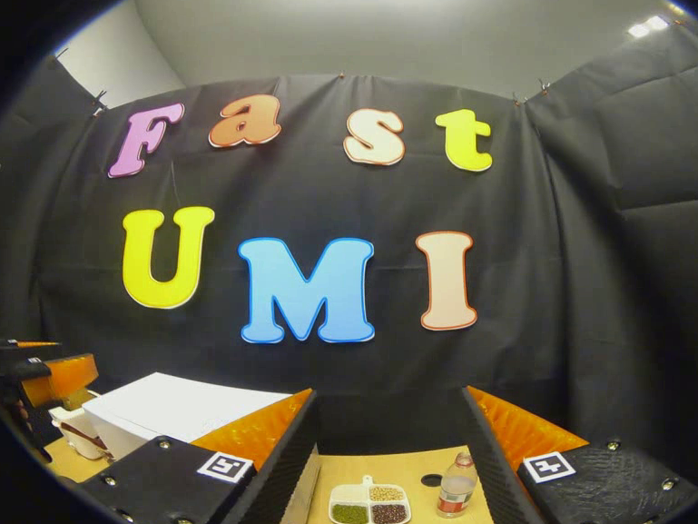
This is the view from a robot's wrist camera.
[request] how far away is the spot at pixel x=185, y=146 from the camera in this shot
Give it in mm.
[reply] 736mm
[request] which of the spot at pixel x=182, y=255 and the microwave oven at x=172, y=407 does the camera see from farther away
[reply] the spot at pixel x=182, y=255
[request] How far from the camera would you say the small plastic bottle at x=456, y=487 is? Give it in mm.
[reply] 312mm
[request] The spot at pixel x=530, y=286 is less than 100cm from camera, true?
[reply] yes
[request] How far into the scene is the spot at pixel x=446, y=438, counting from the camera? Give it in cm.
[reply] 67.4cm
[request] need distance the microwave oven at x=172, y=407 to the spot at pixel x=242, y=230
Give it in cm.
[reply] 51.3cm
